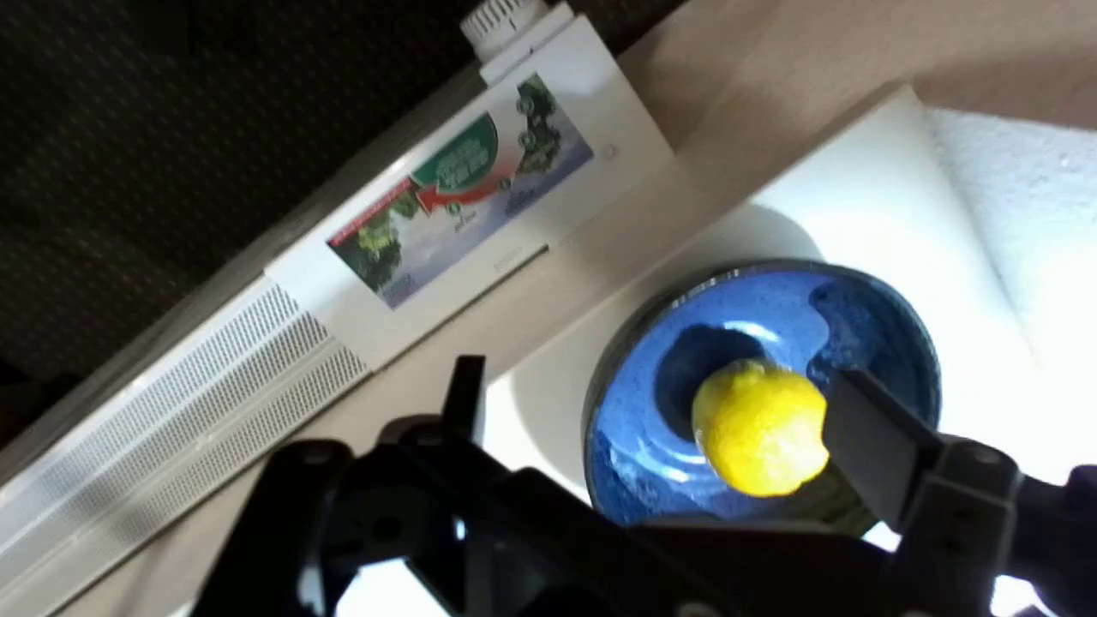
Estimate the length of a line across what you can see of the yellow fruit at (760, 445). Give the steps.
Physical span ≈ 7.0 cm
Edge pixels: (756, 360), (763, 496)
Apparent span = √((763 − 756)² + (496 − 360)²) = 136 px
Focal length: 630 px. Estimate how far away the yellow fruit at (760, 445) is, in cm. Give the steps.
Distance = focal length × physical span ÷ apparent span = 630 × 7.0 ÷ 136 = 32.4 cm
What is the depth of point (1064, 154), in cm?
28.9
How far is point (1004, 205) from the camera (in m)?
0.333
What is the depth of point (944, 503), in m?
0.095
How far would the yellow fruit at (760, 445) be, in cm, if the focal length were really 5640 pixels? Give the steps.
Distance = focal length × physical span ÷ apparent span = 5640 × 7.0 ÷ 136 = 290.3 cm
